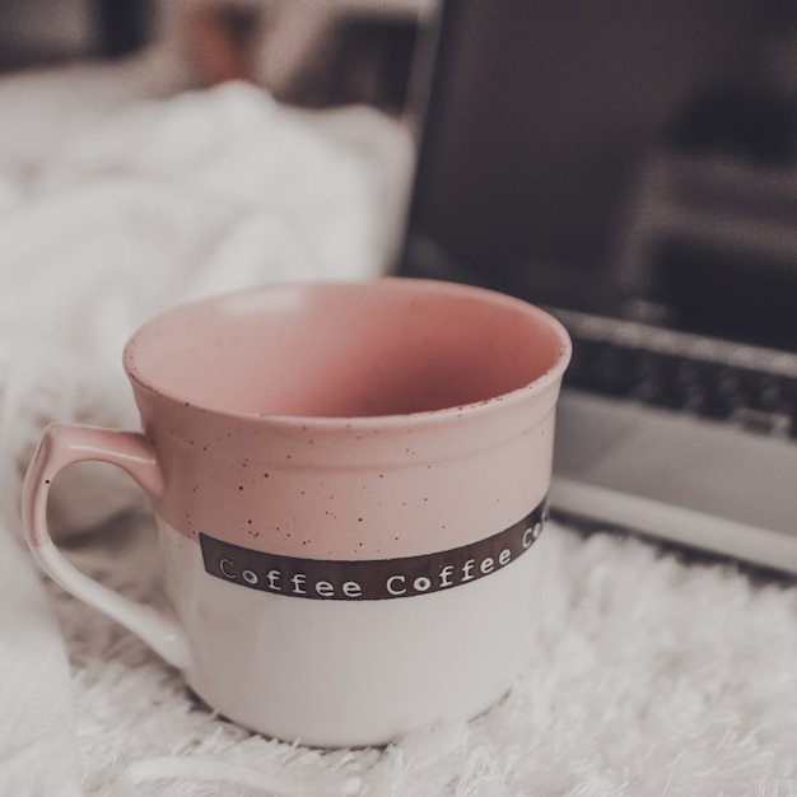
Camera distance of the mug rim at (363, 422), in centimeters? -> about 25.5 centimeters
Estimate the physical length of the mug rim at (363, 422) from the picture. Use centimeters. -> about 9.7 centimeters
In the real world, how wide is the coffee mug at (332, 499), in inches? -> about 4.5 inches
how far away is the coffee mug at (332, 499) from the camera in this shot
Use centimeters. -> about 26.2 centimeters
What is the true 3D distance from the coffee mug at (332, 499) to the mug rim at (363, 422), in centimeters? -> about 1.9 centimeters
